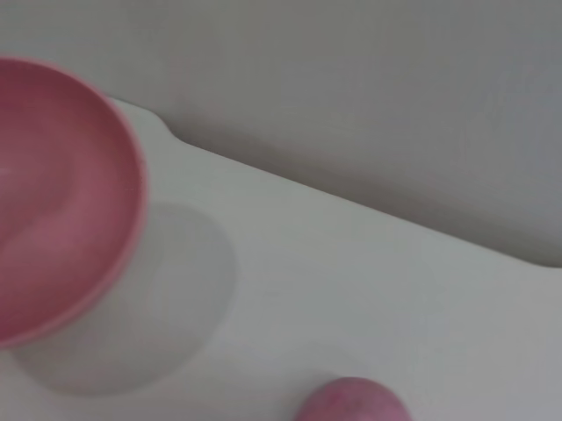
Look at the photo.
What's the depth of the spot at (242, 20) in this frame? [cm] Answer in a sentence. The scene depth at the spot at (242, 20) is 39.7 cm.
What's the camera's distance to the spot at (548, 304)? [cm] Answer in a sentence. The distance from the camera to the spot at (548, 304) comes out to 36.9 cm.
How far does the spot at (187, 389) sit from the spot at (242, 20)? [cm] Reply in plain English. Straight-line distance, the spot at (242, 20) to the spot at (187, 389): 26.2 cm.
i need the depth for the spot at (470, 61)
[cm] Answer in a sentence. Measured from the camera, the spot at (470, 61) is 33.8 cm away.
